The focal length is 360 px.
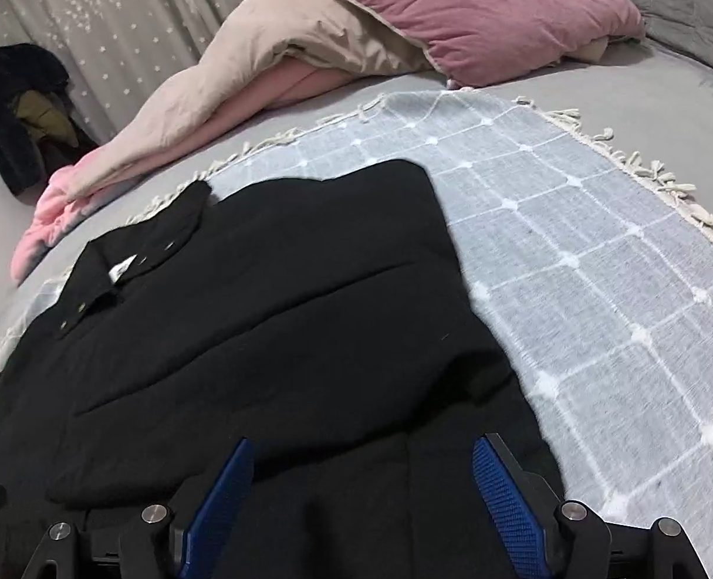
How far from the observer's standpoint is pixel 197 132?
24.64 inches

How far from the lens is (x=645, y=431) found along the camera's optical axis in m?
0.12

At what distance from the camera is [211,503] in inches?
2.80

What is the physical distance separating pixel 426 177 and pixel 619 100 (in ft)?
1.19

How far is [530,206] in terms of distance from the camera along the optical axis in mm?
257

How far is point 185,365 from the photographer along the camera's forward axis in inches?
7.60

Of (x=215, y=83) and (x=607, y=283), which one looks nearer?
(x=607, y=283)

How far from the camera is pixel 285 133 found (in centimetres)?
50.3

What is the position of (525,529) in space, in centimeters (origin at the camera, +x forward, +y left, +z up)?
(6.3, -4.0, -5.4)

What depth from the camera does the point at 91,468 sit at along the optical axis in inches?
6.59

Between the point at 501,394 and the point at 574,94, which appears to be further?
the point at 574,94

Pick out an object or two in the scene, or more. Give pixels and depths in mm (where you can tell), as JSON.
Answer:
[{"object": "pink pillow", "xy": [480, 20]}, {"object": "pale grid-patterned blanket", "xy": [627, 314], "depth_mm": 173}, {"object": "beige-and-pink duvet", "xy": [258, 67], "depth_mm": 545}, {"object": "jacket", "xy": [276, 314], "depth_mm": 192}]

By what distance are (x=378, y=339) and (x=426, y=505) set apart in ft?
0.26

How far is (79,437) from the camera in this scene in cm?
18.7

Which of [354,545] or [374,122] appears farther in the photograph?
[374,122]

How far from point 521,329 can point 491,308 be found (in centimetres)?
2.3

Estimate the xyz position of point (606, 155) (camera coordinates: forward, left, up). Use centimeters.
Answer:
(27.4, -23.8, 14.1)

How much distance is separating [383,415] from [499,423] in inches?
2.07
